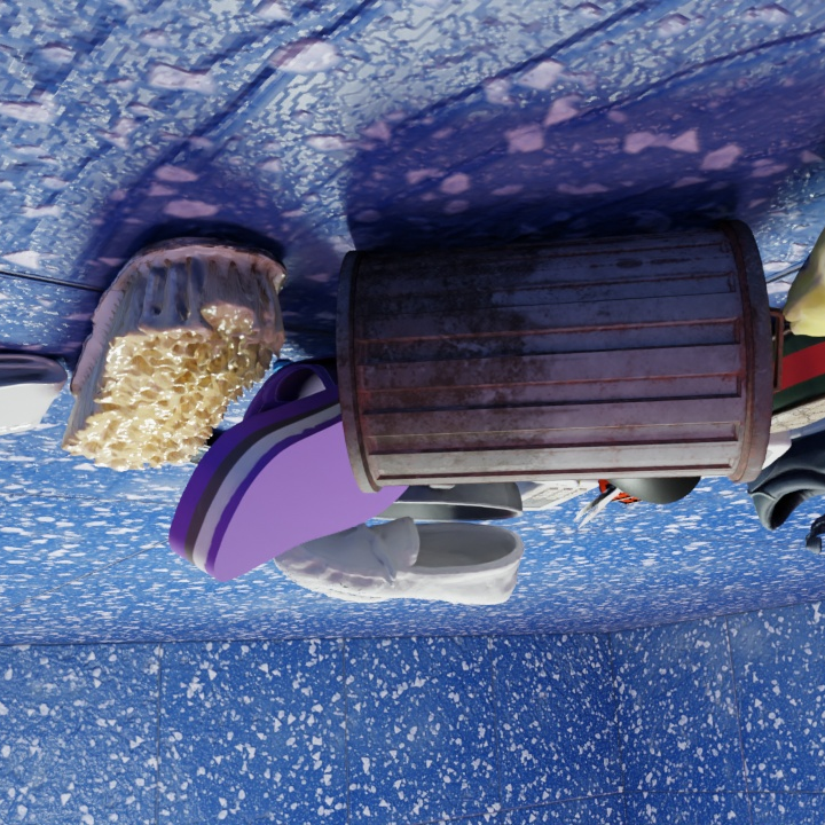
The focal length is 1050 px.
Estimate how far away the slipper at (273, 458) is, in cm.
62.0
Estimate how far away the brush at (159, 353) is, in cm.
59.4
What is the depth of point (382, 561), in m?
0.94
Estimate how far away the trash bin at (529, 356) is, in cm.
52.7
